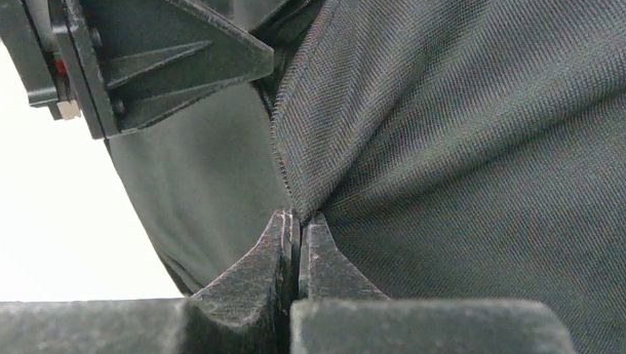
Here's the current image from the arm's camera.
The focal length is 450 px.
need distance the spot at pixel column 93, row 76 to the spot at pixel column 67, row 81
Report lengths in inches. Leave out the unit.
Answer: 0.7
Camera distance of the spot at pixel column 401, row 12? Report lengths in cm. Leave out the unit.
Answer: 15.4
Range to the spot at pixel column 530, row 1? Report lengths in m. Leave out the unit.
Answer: 0.135
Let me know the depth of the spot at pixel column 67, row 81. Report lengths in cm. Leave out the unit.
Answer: 16.4
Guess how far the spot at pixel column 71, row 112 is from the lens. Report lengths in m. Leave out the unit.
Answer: 0.173
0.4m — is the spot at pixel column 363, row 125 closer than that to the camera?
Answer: yes
